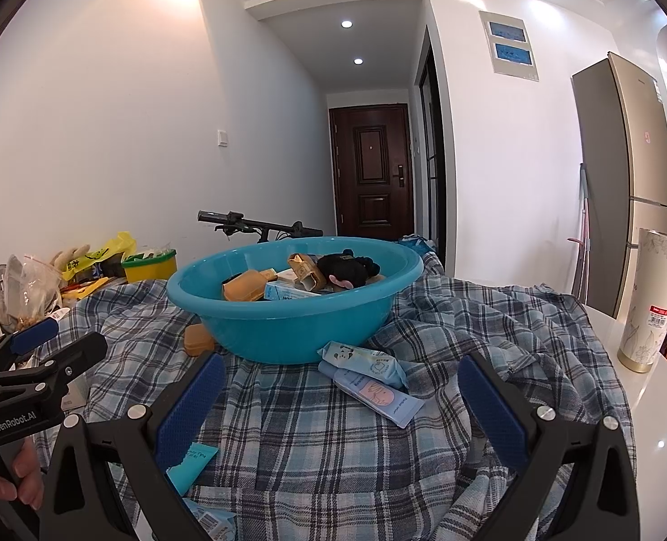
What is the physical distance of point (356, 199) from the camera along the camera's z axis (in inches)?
164.82

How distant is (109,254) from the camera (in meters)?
0.561

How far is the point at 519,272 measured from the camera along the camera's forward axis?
1.458 metres

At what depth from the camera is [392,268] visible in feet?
1.329

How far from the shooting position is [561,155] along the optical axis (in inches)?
45.65

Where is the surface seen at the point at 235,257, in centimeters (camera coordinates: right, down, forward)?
(-17.7, -2.5, 48.0)

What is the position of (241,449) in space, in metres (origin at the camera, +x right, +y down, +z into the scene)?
(-0.075, 0.144, 0.180)

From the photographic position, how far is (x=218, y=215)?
0.845 m

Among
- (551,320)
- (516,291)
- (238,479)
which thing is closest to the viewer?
(238,479)

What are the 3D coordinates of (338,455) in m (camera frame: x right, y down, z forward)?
(0.003, 0.142, 0.179)

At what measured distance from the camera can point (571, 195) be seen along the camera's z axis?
1217mm

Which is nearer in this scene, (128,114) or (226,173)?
(128,114)

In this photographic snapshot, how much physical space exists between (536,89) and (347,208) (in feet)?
10.997

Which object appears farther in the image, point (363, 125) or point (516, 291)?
point (363, 125)

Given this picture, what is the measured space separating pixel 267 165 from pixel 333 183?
2.288m

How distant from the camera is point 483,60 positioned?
1102 millimetres

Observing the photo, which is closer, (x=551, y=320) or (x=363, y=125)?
(x=551, y=320)

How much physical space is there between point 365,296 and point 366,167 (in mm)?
4117

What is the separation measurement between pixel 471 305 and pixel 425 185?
305.1cm

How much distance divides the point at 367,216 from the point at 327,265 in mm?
3979

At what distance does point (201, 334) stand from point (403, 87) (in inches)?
172.64

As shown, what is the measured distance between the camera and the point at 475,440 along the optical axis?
16.0 cm

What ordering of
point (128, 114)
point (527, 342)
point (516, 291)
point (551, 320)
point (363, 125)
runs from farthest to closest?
point (363, 125) → point (128, 114) → point (516, 291) → point (551, 320) → point (527, 342)
